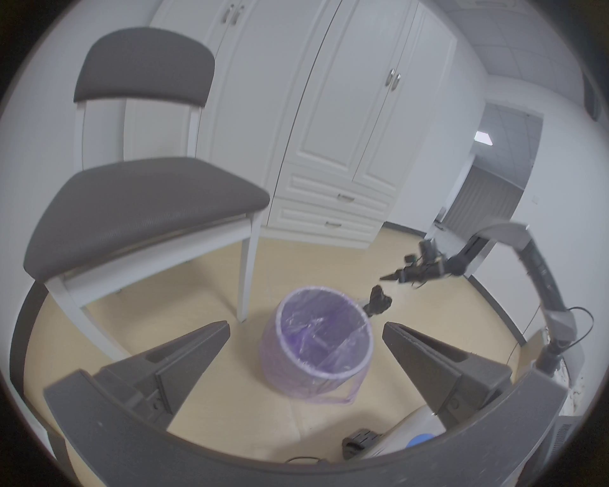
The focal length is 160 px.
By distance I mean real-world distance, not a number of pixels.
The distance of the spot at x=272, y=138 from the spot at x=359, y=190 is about 557 millimeters.
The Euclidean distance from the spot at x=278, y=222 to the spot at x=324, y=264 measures 352 millimeters.
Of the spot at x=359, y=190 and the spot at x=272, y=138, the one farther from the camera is the spot at x=359, y=190.
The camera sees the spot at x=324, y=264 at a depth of 923 millimeters.
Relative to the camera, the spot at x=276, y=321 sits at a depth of 308 millimeters.
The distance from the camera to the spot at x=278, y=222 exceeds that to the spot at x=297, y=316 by 511 millimeters.
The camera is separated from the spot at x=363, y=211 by 1008 millimeters.
